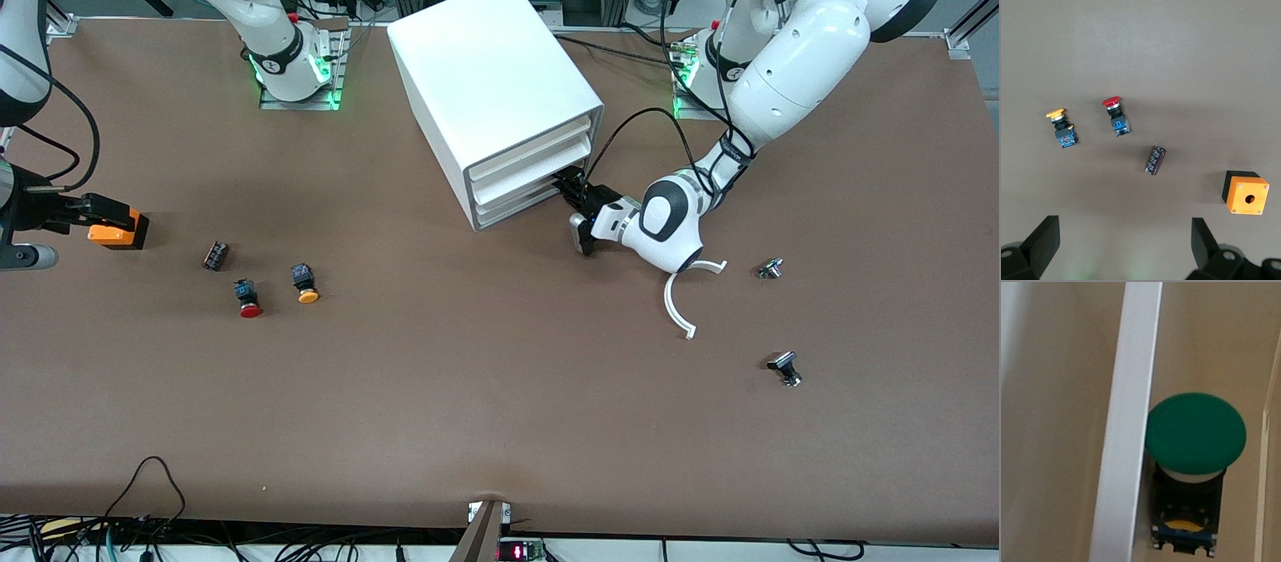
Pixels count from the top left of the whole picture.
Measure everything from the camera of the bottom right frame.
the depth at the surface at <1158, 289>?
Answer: 15.1 cm
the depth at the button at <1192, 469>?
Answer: 16.2 cm
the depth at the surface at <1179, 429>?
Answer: 16.7 cm
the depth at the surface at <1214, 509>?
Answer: 18.6 cm
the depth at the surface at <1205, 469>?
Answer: 16.2 cm
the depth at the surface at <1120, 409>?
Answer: 14.2 cm
